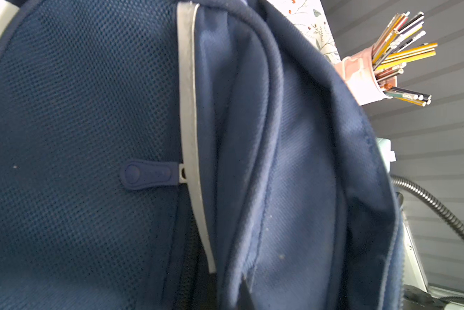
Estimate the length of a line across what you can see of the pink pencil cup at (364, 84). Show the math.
Physical size ≈ 8.5 cm
Opposite edges: (352, 56), (372, 102)
Size in pixels = √((372 - 352)² + (102 - 56)²) = 50 px
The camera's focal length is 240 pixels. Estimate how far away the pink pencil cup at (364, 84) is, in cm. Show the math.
Depth = focal length · physical size / size in pixels = 240 · 8.5 / 50 = 40.8 cm
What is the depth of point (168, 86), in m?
0.108
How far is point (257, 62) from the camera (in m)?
0.095
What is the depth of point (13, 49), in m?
0.121
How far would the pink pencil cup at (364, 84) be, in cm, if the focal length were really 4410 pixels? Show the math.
Depth = focal length · physical size / size in pixels = 4410 · 8.5 / 50 = 749.7 cm
